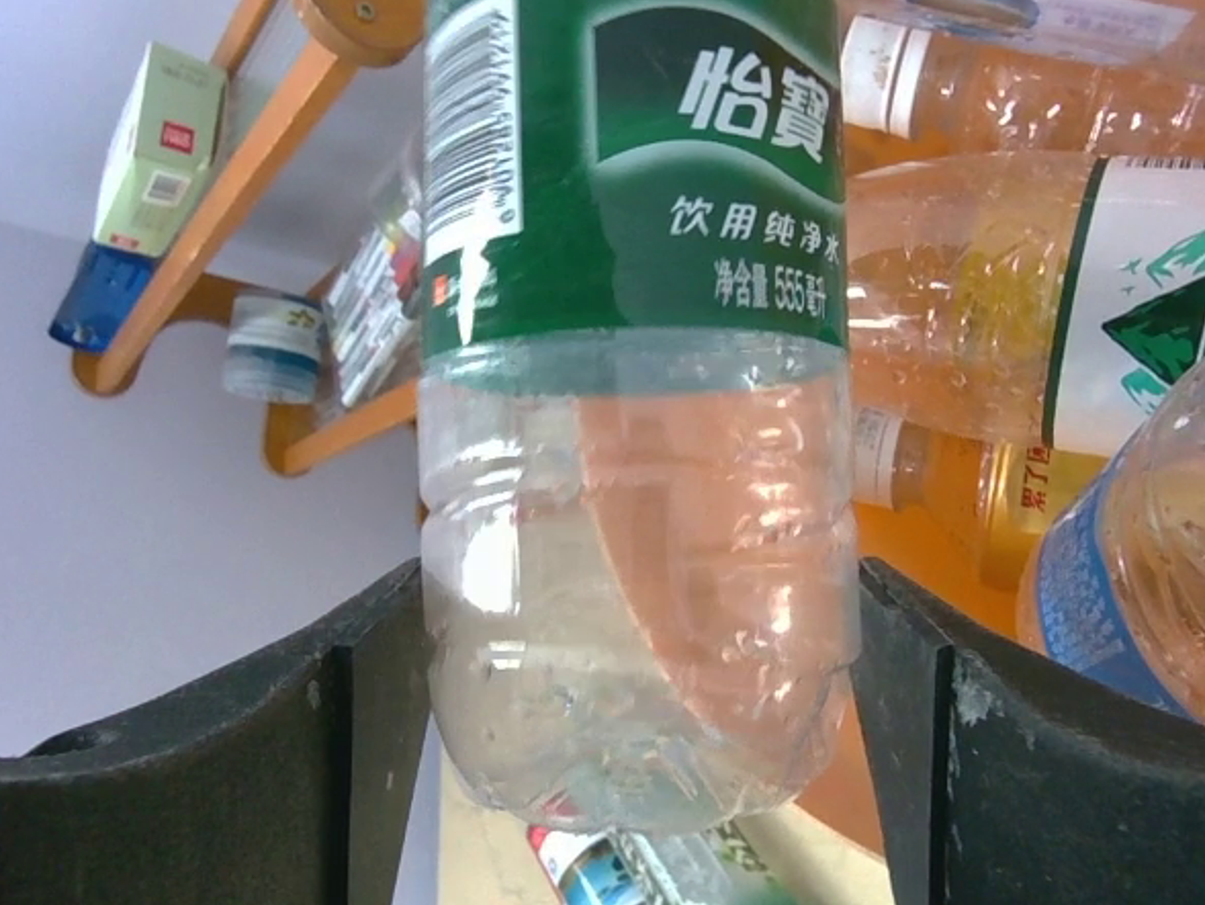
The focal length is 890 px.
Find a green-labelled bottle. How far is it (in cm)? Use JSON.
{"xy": [639, 390], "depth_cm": 10.4}
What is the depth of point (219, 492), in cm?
71.4
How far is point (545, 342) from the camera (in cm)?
10.4
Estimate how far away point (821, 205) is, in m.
0.113
